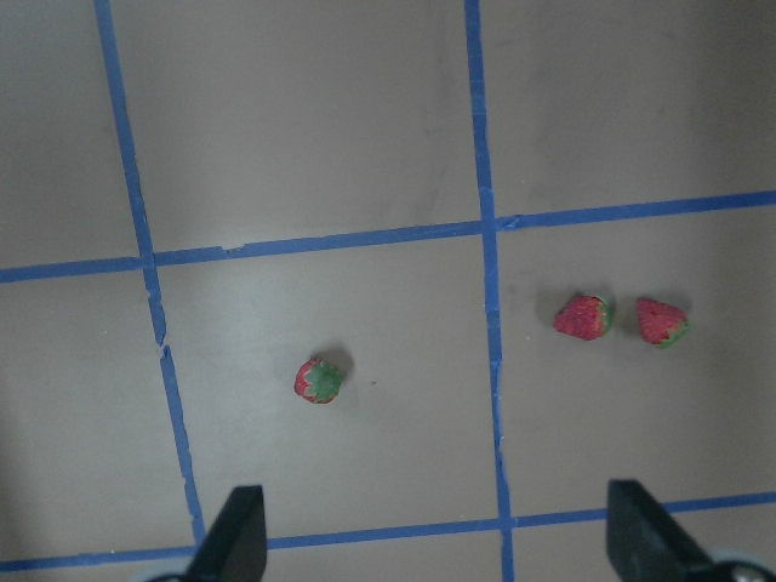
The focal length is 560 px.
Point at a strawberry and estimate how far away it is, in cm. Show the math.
Location: (586, 315)
Edges: (563, 309), (610, 324)
Size in pixels = √((610 - 563)² + (324 - 309)²) = 49 px
Physical size ≈ 3.3 cm
Distance = focal length × physical size / size in pixels = 560 × 3.3 / 49 = 37.7 cm
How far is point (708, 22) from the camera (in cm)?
37.0
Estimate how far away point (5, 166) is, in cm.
38.6
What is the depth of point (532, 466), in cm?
43.8
